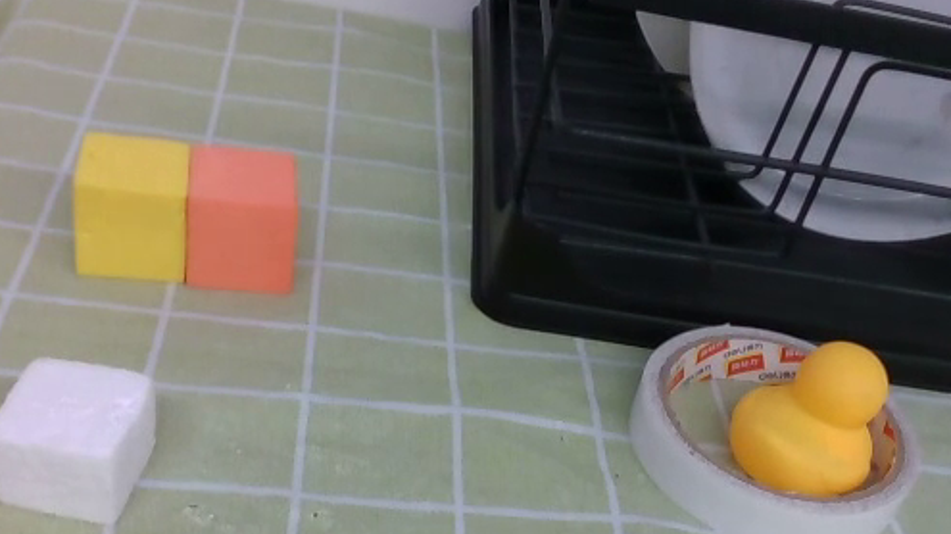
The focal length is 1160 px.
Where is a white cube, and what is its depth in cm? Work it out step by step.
Location: (73, 438)
Edge pixels: (55, 513), (85, 364)
Size in pixels = √((85 - 55)² + (513 - 364)²) = 152 px
Actual size ≈ 4.4 cm
Depth = focal length · actual size / size in pixels = 1160 · 4.4 / 152 = 33.6 cm
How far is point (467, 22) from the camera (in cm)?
66.4
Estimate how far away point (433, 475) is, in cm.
37.8
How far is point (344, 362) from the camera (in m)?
0.414
